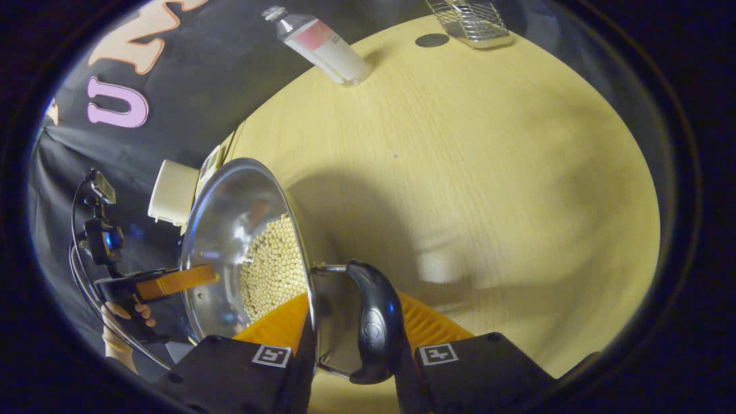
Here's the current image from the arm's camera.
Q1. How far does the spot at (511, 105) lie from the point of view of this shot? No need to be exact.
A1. 15cm

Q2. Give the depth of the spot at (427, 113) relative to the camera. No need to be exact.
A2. 20cm

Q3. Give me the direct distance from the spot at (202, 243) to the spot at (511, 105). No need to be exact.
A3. 42cm

